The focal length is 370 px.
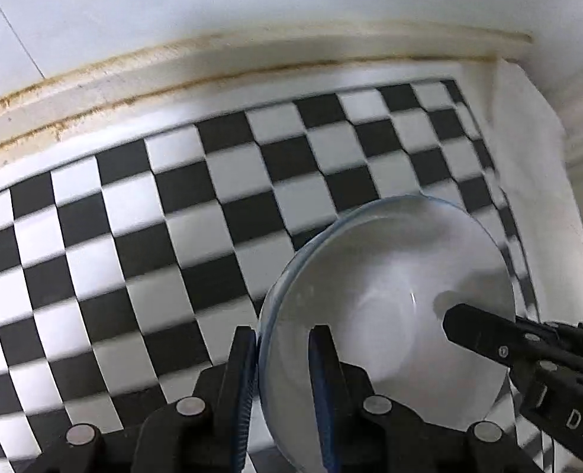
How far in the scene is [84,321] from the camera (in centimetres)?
23.2

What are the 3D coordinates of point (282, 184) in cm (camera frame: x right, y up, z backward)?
(-0.7, 4.1, -28.0)

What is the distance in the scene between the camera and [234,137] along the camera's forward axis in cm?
27.8

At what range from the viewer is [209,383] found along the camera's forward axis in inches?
3.59

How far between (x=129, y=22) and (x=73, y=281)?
0.637ft

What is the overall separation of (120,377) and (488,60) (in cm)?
51.0

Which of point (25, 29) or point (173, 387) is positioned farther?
point (173, 387)

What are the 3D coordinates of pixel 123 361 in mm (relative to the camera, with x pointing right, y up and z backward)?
(-122, -92, -234)

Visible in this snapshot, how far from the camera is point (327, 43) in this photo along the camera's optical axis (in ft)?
0.935

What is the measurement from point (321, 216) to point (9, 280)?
259 millimetres

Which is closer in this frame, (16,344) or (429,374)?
(429,374)

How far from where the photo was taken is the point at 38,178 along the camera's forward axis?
23.8cm

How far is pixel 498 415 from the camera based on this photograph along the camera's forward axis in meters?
0.292

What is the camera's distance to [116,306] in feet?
0.785

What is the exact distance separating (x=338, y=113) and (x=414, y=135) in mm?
75

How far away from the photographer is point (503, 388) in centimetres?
29.6

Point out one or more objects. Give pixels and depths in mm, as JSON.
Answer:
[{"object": "white bowl", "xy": [395, 306], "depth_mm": 170}, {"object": "checkered mat", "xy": [87, 253], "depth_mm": 240}]

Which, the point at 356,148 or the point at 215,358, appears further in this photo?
the point at 356,148
